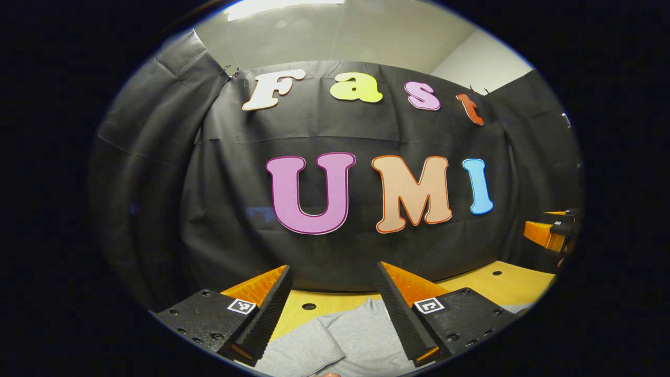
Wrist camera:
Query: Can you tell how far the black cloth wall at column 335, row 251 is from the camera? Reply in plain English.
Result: Roughly 56.1 cm.
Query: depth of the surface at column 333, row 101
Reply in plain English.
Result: 60.5 cm.
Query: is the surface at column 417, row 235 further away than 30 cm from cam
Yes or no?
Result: Yes
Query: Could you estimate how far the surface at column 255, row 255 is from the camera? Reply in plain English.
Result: Maybe 55.4 cm.
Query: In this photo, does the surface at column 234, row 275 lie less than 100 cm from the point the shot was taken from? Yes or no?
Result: Yes
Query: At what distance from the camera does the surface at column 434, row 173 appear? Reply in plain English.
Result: Approximately 56.6 cm.
